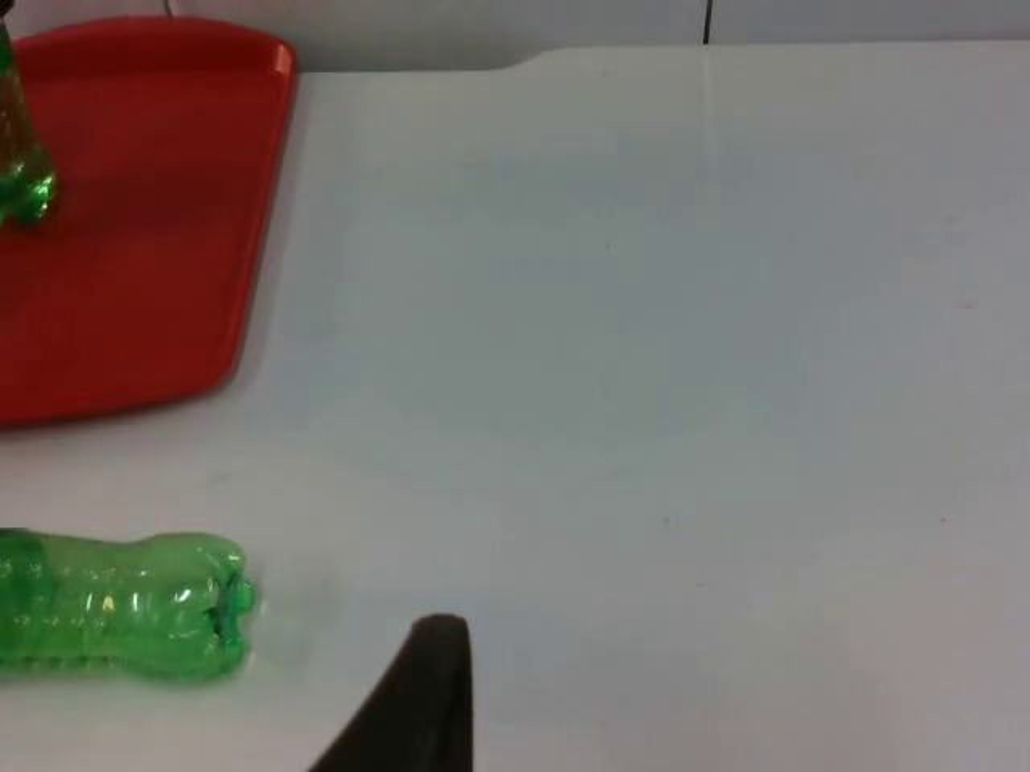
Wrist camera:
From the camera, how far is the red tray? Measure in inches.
26.6
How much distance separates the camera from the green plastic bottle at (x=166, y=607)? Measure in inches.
15.6
